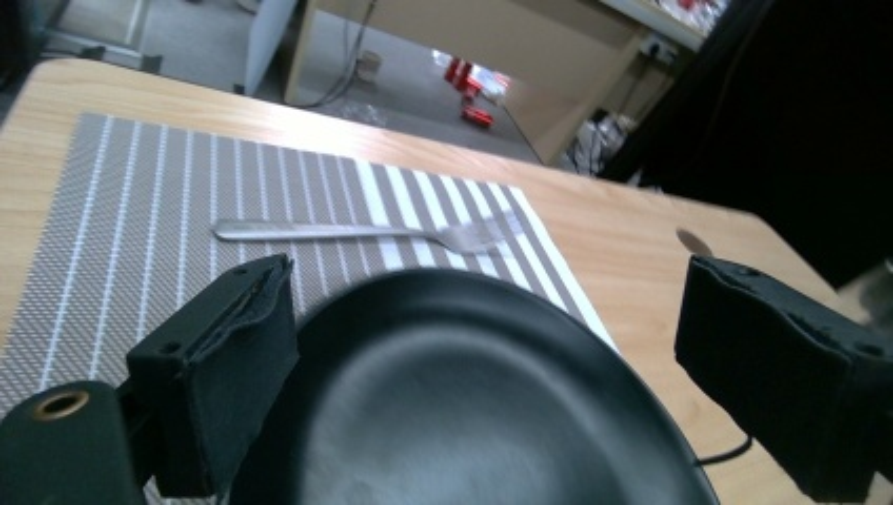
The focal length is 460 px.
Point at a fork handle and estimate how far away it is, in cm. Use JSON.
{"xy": [243, 230], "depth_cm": 23.1}
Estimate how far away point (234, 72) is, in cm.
152.0
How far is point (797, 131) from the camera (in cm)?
121.8
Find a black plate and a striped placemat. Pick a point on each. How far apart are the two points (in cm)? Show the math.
Black plate: at (458, 400), depth ≈ 21.0 cm
Striped placemat: at (131, 255), depth ≈ 19.7 cm
Difference across the image ≈ 15.7 cm
Depth difference = 21.0 - 19.7 = 1.3 cm
Straight-line distance = √(difference across the image² + depth difference²) = √(15.7² + 1.3²) = 15.8 cm
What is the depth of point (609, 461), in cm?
22.2
